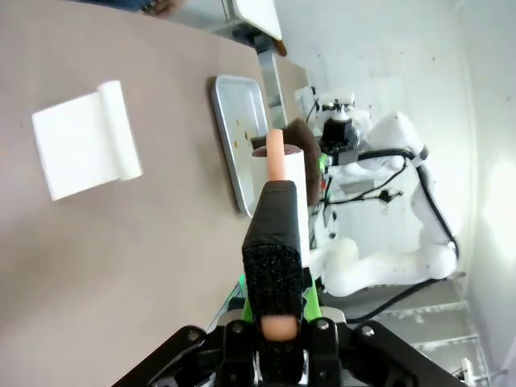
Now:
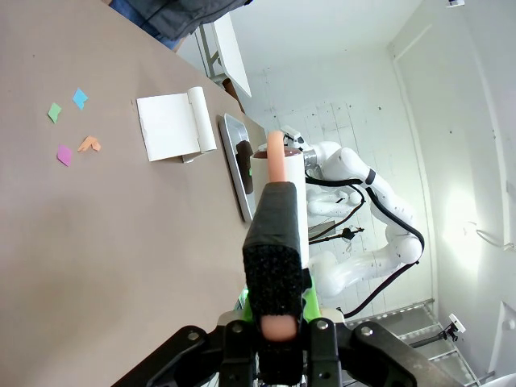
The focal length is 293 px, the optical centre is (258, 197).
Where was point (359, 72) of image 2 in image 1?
[413, 18]
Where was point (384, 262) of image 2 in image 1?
[411, 268]
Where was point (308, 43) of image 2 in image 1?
out of view
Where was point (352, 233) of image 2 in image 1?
[390, 196]
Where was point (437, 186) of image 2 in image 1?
[486, 154]
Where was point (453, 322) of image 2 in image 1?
[462, 370]
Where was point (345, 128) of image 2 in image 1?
[395, 75]
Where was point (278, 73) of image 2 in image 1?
[324, 11]
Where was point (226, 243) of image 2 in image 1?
[201, 254]
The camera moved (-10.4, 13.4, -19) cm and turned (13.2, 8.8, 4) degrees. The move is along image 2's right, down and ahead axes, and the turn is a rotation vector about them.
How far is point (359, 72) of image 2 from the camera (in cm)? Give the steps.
Match in image 1: (413, 18)
Lens distortion: too large to triangulate
Depth ≈ 360.5 cm
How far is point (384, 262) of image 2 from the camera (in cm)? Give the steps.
Match in image 1: (411, 268)
Lens distortion: too large to triangulate
Depth ≈ 97.5 cm
